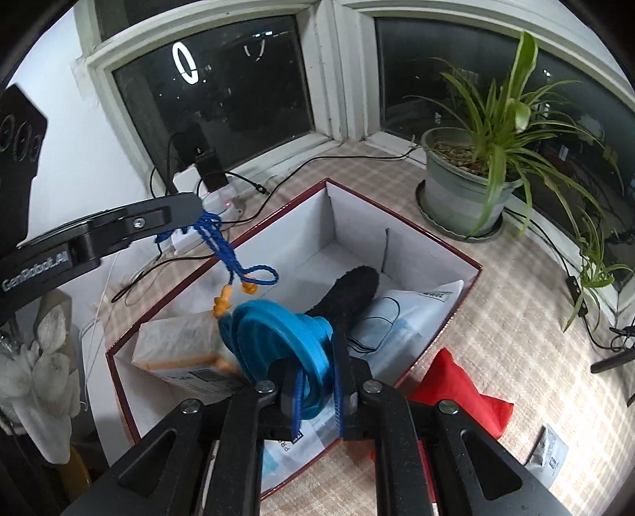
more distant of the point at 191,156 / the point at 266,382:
The point at 191,156.
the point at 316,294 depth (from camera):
29 centimeters.
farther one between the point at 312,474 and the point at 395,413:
The point at 312,474.
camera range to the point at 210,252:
36 centimeters.
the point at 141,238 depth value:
10 centimeters.
